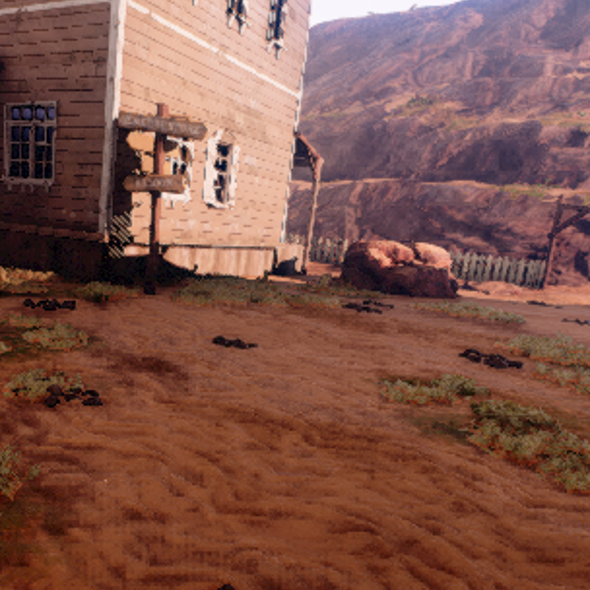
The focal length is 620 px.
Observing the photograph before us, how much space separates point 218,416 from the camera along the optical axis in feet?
16.3

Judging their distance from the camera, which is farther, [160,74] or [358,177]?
[358,177]

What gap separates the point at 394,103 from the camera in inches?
1590

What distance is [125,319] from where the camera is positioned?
8.65 m

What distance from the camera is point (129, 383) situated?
5597 millimetres

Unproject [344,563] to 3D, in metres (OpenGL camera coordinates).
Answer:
(0.23, -1.30, -2.93)

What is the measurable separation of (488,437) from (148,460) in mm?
2824

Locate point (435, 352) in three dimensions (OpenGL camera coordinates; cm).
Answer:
(193, -88, -932)

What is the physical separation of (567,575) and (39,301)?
7.72 m

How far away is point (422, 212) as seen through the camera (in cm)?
2723

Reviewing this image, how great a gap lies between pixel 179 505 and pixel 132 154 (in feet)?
31.7

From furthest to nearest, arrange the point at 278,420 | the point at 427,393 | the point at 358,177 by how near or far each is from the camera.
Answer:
the point at 358,177 > the point at 427,393 > the point at 278,420

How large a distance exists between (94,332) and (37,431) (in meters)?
3.76

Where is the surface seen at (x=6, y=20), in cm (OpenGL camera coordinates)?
(-564, 529, -1194)

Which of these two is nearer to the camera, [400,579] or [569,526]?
[400,579]

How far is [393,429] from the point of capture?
17.1 feet

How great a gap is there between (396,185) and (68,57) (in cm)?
1966

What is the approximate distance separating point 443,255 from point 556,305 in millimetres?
3334

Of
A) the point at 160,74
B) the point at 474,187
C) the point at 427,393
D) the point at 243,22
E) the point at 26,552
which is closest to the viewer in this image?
the point at 26,552

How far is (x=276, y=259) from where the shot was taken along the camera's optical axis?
60.9 feet

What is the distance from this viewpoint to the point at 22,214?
1207cm

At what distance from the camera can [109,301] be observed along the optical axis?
9.67 meters

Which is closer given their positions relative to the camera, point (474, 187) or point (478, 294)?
point (478, 294)
